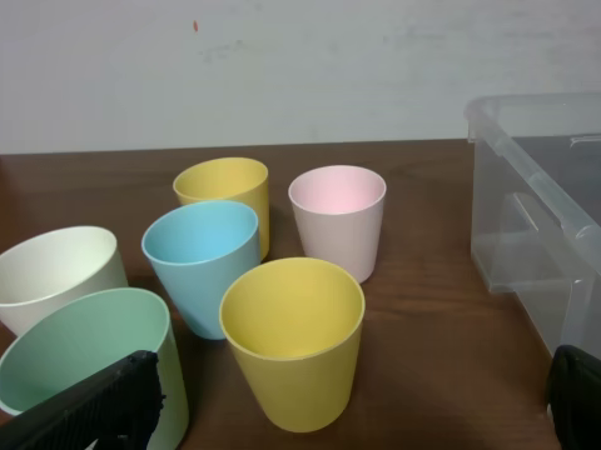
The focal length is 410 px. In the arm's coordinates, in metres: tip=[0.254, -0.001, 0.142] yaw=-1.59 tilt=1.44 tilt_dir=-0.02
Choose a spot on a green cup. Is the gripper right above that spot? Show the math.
Green cup: at (113, 323)
Spot straight below the gripper: below the picture
Offset right in the picture: about -0.135 m
Offset up in the picture: about 0.101 m
Picture right, in the arm's axes = (cos(yaw), sin(yaw)) = (cos(-1.59), sin(-1.59)) = (-0.019, -1.000)
Picture up, in the arm's axes = (-sin(yaw), cos(yaw)) = (1.000, -0.019)
Move = offset right * picture right + offset up * picture up = -0.135 * (-0.019, -1.000) + 0.101 * (1.000, -0.019) = (0.104, 0.133) m
Goal = tip + move = (0.254, -0.001) + (0.104, 0.133) = (0.358, 0.132) m
Distance to move = sqrt(0.104^2 + 0.133^2) = 0.169 m
Lined up (within 0.02 m)? 0.169 >= 0.02, so no
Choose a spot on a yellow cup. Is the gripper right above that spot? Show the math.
Yellow cup: at (294, 301)
Spot straight below the gripper: below the picture
Offset right in the picture: about -0.032 m
Offset up in the picture: about 0.123 m
Picture right, in the arm's axes = (cos(yaw), sin(yaw)) = (cos(-1.59), sin(-1.59)) = (-0.019, -1.000)
Picture up, in the arm's axes = (-sin(yaw), cos(yaw)) = (1.000, -0.019)
Move = offset right * picture right + offset up * picture up = -0.032 * (-0.019, -1.000) + 0.123 * (1.000, -0.019) = (0.124, 0.030) m
Goal = tip + move = (0.254, -0.001) + (0.124, 0.030) = (0.378, 0.029) m
Distance to move = sqrt(0.124^2 + 0.030^2) = 0.128 m
Lined up (within 0.02 m)? 0.128 >= 0.02, so no
